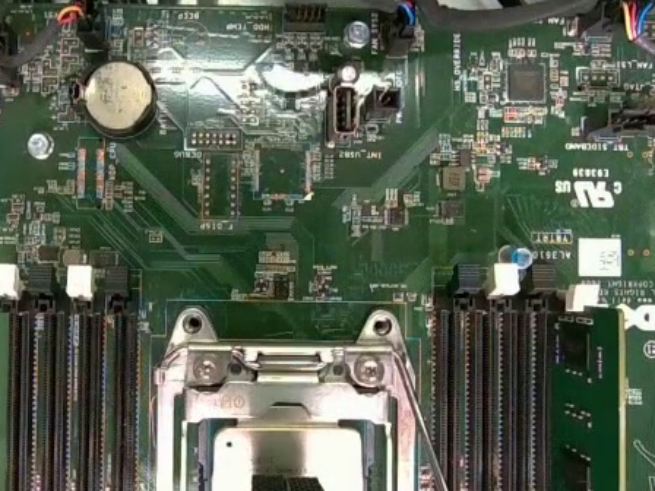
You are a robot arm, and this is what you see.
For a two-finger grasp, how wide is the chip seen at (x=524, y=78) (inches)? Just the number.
0.4

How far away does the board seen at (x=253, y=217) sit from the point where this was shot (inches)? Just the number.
6.8

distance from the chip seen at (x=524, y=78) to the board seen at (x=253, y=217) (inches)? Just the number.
3.7

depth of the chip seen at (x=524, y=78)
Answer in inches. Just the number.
6.9

